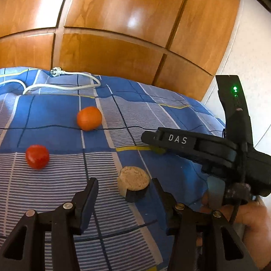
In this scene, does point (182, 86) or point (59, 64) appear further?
point (182, 86)

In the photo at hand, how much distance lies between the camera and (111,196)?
0.125 m

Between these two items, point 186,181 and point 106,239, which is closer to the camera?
point 106,239

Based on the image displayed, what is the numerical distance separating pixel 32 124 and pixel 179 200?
23.8 cm

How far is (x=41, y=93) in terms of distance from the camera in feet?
0.694

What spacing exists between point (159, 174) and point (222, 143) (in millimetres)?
107

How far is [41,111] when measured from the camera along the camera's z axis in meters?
0.179

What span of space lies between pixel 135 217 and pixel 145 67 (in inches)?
19.06

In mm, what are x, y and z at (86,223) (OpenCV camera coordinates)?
(-30, 56, 66)

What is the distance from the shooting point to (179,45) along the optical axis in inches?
16.56

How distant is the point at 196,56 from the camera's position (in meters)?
0.478

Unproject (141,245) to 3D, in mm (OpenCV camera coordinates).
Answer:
(9, 100, 88)

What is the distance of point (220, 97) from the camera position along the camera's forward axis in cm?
10.5

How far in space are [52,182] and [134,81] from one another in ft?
1.359

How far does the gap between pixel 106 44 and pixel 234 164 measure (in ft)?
1.453

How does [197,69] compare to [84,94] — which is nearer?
[84,94]

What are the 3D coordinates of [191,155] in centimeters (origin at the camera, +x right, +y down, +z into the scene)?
(4.5, 1.5, 9.8)

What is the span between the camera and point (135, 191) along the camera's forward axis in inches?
4.17

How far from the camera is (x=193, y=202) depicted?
0.147 metres

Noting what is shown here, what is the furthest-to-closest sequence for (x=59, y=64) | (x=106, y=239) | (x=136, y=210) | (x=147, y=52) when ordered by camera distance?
(x=147, y=52) → (x=59, y=64) → (x=136, y=210) → (x=106, y=239)

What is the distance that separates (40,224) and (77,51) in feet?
1.430

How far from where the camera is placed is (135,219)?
4.36 inches

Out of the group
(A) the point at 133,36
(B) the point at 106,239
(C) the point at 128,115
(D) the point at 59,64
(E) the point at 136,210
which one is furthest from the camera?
(A) the point at 133,36
